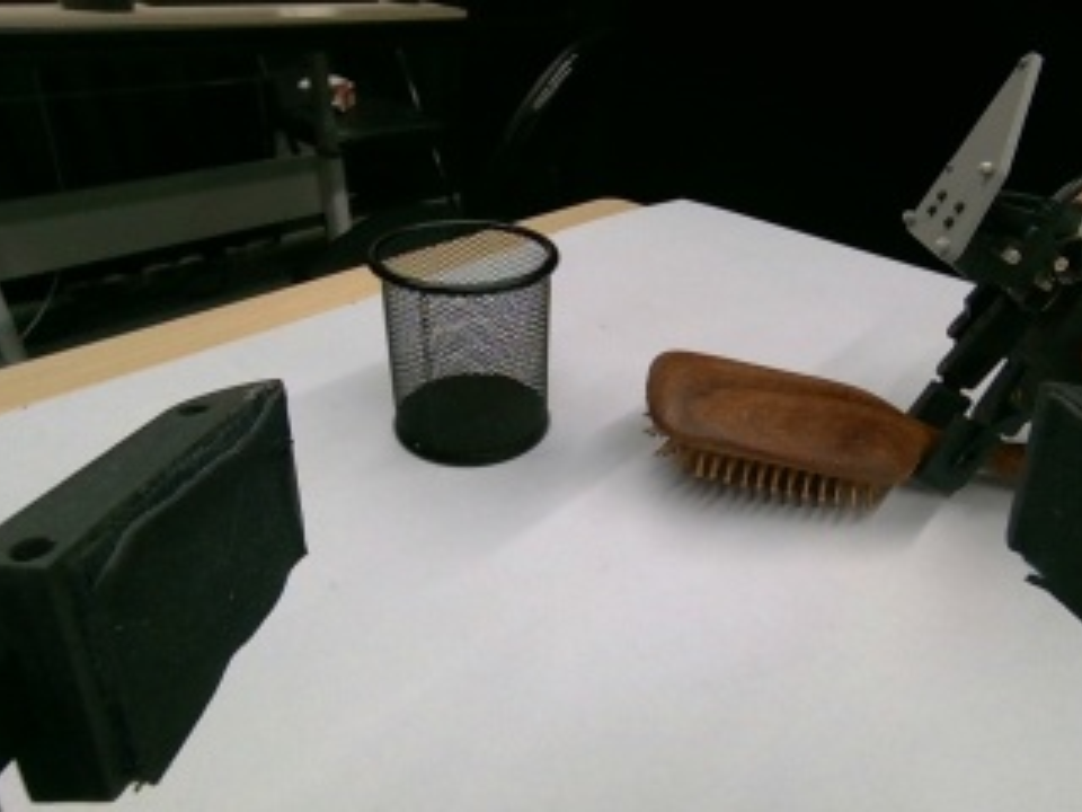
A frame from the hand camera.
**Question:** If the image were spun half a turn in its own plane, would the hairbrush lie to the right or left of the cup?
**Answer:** left

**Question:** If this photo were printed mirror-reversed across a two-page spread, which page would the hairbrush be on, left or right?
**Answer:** left

